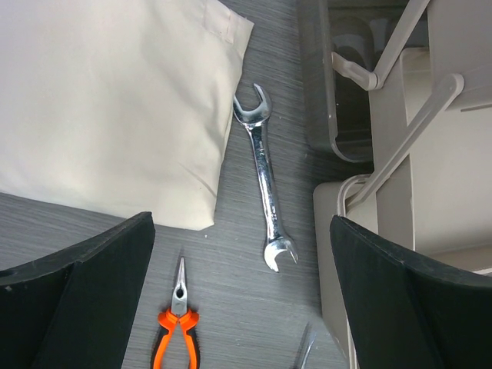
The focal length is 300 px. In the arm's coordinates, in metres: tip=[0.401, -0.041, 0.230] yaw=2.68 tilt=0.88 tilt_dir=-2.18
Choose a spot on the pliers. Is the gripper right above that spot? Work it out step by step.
Pliers: at (181, 315)
Going straight down, the gripper lands at: (214, 198)
Error right in the image ≈ -0.035 m
Error up in the image ≈ -0.136 m
Image right, in the arm's axes = (cos(yaw), sin(yaw)) = (cos(2.68), sin(2.68)) = (-0.895, 0.445)
Image up, in the arm's axes = (-sin(yaw), cos(yaw)) = (-0.445, -0.895)
Move = error right * image right + error up * image up = -0.035 * (-0.895, 0.445) + (-0.136) * (-0.445, -0.895) = (0.092, 0.106) m
Goal = tip + move = (0.401, -0.041) + (0.092, 0.106) = (0.493, 0.065) m
Length of the move = sqrt(0.092^2 + 0.106^2) = 0.140 m
Lined up (within 0.02 m)? 0.140 >= 0.02, so no
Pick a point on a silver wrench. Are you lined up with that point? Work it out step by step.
Silver wrench: at (254, 121)
Going straight down, the gripper lands at: (214, 198)
Error right in the image ≈ 0.046 m
Error up in the image ≈ 0.089 m
Image right, in the arm's axes = (cos(yaw), sin(yaw)) = (cos(2.68), sin(2.68)) = (-0.895, 0.445)
Image up, in the arm's axes = (-sin(yaw), cos(yaw)) = (-0.445, -0.895)
Move = error right * image right + error up * image up = 0.046 * (-0.895, 0.445) + 0.089 * (-0.445, -0.895) = (-0.081, -0.059) m
Goal = tip + move = (0.401, -0.041) + (-0.081, -0.059) = (0.320, -0.100) m
Length of the move = sqrt((-0.081)^2 + (-0.059)^2) = 0.100 m
Lined up (within 0.02 m)? 0.100 >= 0.02, so no
